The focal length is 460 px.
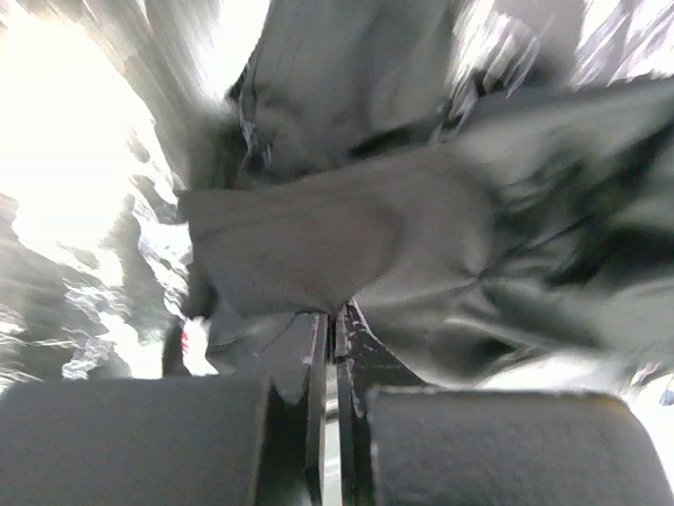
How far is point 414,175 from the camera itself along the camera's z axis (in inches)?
9.73

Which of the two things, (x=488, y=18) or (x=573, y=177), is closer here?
(x=488, y=18)

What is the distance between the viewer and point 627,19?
0.268 m

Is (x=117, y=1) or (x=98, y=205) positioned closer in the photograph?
(x=117, y=1)

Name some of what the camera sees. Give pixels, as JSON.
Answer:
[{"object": "cloth", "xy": [316, 233]}]

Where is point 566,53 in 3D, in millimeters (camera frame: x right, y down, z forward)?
(136, -119, 265)

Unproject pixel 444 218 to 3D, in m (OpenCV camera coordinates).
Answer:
(0.062, -0.020, 0.260)

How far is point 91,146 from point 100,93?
0.96 inches

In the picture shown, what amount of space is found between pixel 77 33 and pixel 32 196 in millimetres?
77

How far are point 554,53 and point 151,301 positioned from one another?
0.273 m

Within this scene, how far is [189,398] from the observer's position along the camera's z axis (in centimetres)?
4.0

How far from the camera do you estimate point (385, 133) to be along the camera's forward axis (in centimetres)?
24.0

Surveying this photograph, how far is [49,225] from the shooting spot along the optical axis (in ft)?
0.715

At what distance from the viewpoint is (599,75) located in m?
0.280

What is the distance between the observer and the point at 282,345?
10.0 cm

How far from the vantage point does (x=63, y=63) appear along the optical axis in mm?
191

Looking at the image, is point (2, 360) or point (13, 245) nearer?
point (13, 245)

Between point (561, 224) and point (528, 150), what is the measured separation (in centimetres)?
5.4
